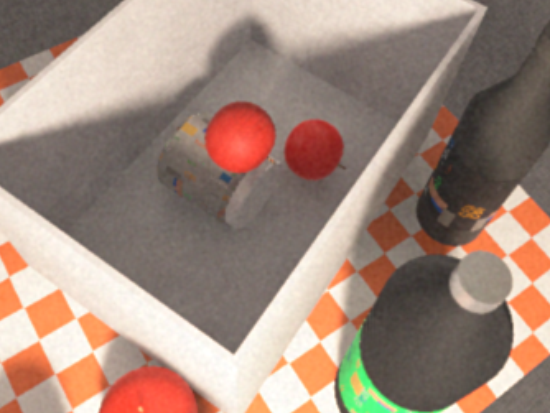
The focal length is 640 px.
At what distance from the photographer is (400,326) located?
397 mm

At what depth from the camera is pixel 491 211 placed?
620 millimetres

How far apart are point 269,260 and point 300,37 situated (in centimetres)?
26.6

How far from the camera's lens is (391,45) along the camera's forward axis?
0.660m

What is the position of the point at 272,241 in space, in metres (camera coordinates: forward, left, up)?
(0.685, 0.002, -0.036)

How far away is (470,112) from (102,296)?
338 mm

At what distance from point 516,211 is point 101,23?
48.3cm

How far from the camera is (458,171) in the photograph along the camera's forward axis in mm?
580

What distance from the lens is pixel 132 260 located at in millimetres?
669

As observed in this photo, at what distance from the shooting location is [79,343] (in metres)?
0.634

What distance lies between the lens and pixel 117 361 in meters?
0.629

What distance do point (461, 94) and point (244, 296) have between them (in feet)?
4.222

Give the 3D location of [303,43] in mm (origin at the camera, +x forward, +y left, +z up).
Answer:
(746, -34, 194)

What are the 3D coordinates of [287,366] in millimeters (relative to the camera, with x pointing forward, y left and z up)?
(633, -12, -151)

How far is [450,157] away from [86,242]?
1.233ft

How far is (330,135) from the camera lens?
0.669 m

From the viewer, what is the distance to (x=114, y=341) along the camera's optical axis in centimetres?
63.6

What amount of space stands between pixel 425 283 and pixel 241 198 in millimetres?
270
